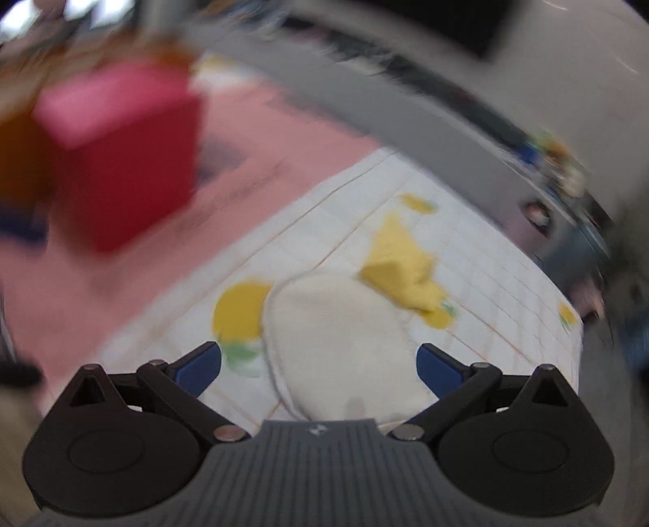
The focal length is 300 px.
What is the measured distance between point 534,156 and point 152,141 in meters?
1.817

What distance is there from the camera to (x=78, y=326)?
157 millimetres

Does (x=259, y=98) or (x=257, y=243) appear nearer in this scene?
(x=257, y=243)

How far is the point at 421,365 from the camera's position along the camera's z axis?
4.84 inches

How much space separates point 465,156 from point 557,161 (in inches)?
22.50

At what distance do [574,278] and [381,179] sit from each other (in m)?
1.403

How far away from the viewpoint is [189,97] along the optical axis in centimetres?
18.7

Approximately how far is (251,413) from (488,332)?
0.247 metres

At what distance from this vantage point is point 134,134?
0.549ft

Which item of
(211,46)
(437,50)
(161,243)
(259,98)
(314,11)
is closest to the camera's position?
(161,243)

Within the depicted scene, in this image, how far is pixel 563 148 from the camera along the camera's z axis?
115.8 cm

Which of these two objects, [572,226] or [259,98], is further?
[572,226]

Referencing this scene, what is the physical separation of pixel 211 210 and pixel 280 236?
0.068m

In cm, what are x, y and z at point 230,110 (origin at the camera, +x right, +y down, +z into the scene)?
(-13.1, -23.8, 38.6)

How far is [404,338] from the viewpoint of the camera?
24.0 cm

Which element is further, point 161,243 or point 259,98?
point 259,98

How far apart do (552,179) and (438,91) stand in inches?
32.49

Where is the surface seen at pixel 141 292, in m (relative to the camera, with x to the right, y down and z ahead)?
(-0.127, 0.014, 0.190)

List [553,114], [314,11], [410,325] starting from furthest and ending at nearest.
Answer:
[314,11]
[553,114]
[410,325]

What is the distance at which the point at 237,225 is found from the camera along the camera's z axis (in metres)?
0.259

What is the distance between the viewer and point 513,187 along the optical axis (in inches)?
50.81

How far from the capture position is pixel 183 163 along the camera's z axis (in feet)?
0.751

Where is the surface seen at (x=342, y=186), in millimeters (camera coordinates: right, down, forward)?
(26, -100, 345)
